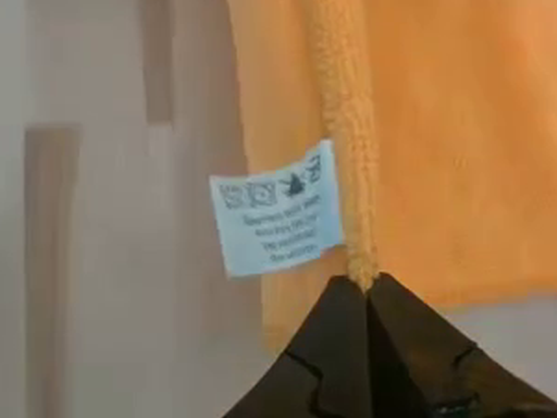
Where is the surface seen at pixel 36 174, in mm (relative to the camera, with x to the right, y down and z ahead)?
(-71, -10, 179)

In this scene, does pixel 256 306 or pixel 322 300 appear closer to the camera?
pixel 322 300

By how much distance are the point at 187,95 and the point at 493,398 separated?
146mm

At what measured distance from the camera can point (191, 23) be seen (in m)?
0.192

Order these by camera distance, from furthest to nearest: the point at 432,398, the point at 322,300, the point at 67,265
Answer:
1. the point at 67,265
2. the point at 322,300
3. the point at 432,398

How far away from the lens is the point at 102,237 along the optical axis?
179 millimetres

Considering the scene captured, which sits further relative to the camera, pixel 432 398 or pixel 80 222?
pixel 80 222

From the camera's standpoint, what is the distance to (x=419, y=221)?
0.189m

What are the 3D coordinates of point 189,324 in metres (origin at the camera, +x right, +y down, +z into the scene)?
(-0.026, 0.034, 0.179)

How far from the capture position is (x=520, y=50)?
7.89 inches

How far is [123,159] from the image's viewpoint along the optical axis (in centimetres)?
18.3

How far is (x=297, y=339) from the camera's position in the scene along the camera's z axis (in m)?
0.079

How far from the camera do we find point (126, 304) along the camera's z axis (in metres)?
0.177

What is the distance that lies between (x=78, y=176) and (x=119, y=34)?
0.153 feet

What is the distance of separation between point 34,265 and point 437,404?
0.142 metres

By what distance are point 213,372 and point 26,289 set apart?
0.193ft

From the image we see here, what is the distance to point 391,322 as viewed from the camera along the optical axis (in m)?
0.084

